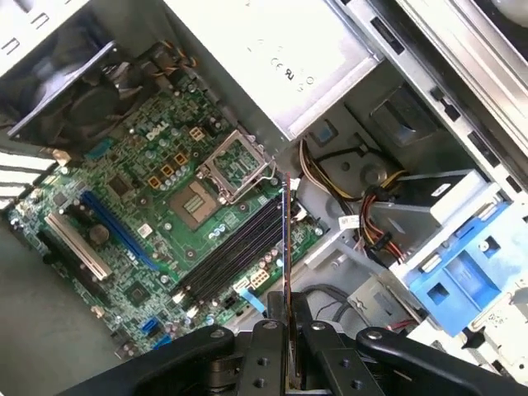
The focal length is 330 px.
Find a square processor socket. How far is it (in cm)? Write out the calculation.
Position in the image: (193, 204)
Edges: (181, 190), (207, 218)
Span in the image = sqrt((207 - 181)**2 + (218 - 190)**2) = 38 px
True span ~ 4.0 cm
Depth = focal length * true span / span in the image = 330 * 4.0 / 38 = 34.7 cm
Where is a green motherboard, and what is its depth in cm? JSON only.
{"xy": [136, 177], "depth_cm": 34.4}
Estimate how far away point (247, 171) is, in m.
0.347
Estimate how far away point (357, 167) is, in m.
0.360
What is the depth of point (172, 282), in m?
0.348
